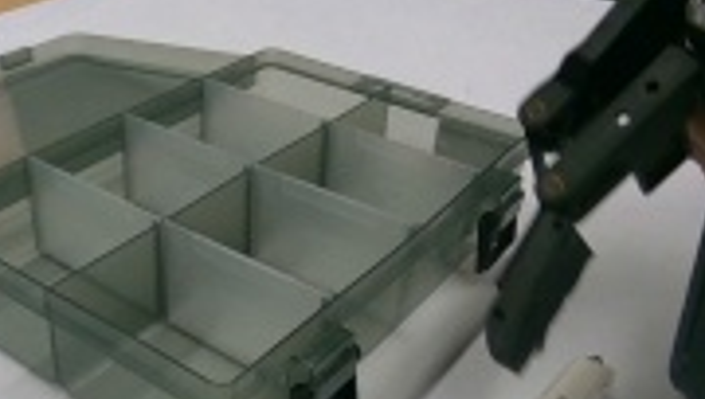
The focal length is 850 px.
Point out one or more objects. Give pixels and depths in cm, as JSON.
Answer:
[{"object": "box", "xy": [205, 256], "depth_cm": 25.8}]

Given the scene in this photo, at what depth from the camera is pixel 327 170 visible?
341mm

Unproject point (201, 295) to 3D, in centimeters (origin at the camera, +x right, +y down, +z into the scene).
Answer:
(-4.8, 3.0, 26.5)

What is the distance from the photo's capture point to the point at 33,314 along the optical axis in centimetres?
23.8

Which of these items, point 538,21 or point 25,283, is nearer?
point 25,283

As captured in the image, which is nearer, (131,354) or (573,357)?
(131,354)

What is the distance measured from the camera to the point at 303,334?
224 millimetres

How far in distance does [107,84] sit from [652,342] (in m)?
0.293

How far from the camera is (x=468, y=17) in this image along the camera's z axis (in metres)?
0.609

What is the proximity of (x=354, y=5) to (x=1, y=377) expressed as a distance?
1.383ft

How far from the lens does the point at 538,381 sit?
0.931 ft

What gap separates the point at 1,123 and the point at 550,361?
0.272 metres

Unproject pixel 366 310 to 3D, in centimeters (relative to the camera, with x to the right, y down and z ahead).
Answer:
(0.3, 3.4, 25.9)

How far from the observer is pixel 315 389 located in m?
0.227

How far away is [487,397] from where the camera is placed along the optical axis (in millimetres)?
274

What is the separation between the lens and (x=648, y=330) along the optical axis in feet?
1.033

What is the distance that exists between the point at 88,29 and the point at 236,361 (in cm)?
32.5

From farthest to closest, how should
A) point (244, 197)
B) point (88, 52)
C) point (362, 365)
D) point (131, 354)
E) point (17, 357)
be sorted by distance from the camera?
point (88, 52)
point (244, 197)
point (362, 365)
point (17, 357)
point (131, 354)
